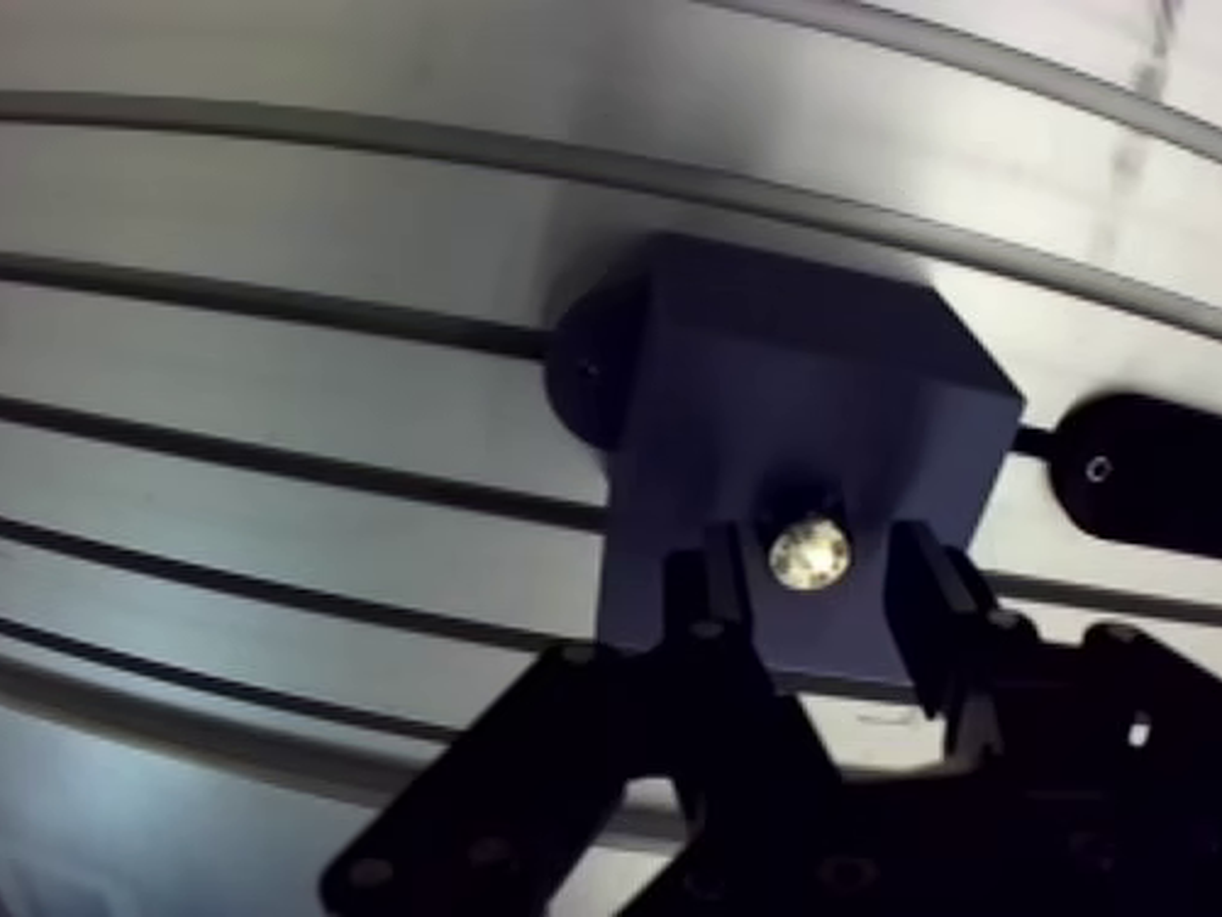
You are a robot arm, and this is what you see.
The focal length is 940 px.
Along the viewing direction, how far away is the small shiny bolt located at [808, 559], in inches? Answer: 7.1
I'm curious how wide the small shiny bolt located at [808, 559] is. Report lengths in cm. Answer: 1.6
